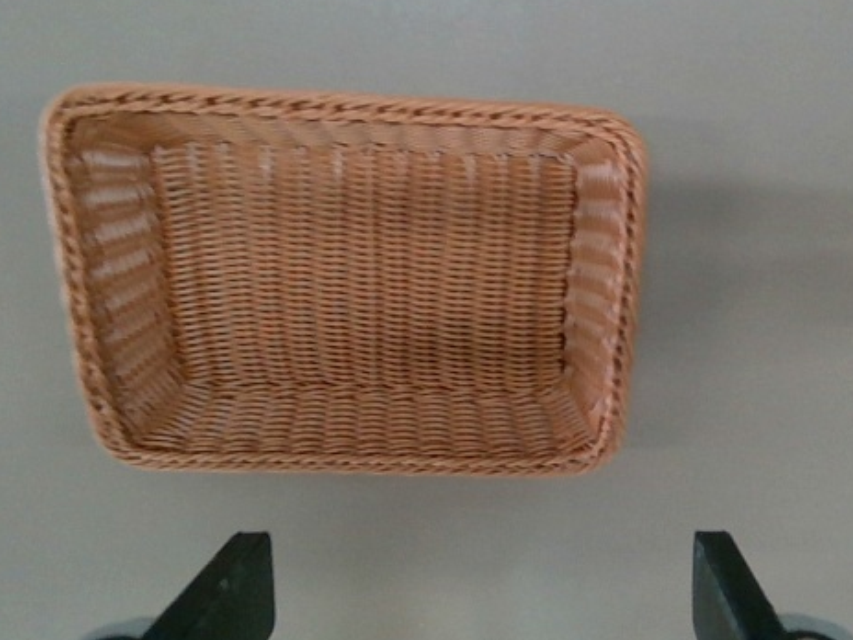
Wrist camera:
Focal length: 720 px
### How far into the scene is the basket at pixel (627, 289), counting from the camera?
Around 43.1 centimeters

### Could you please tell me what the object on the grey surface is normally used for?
Holding or storing small items

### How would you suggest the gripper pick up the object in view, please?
Grip one side of its rim gently

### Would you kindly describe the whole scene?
An empty, rectangular, tan woven basket with a braided rim rests on a plain grey surface. Two dark gripper fingers reach in from the bottom edge of the view, and a soft shadow falls to the right of the basket.

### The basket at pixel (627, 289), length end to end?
Around 33.6 centimeters

